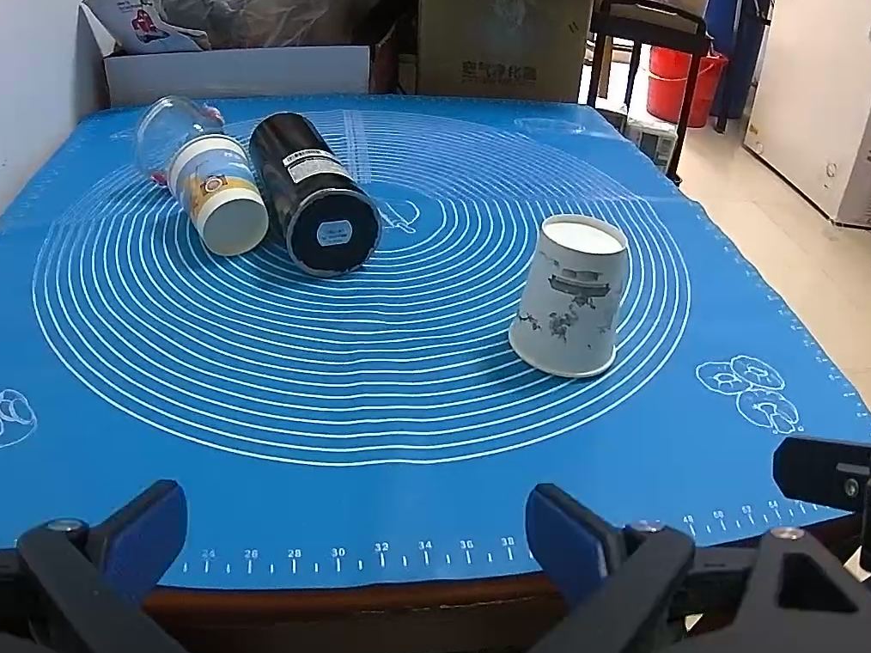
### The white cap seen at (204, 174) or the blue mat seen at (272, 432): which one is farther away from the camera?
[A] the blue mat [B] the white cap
B

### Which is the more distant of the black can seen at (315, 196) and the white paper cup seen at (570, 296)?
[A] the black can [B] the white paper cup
A

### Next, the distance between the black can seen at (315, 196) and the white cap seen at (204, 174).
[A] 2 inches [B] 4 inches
B

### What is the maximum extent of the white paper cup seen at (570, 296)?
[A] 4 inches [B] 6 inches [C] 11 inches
A

